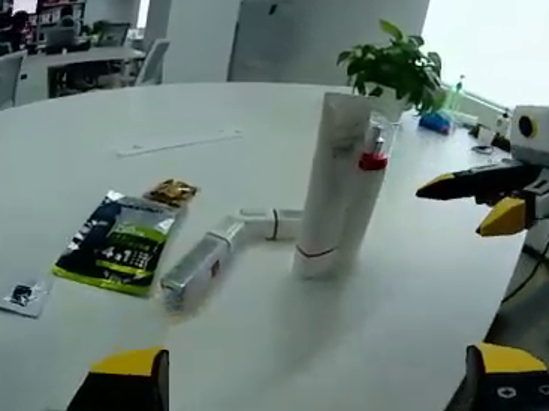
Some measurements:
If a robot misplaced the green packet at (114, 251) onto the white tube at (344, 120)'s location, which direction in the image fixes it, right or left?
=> Left.
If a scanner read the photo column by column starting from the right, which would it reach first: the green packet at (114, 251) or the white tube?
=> The white tube.
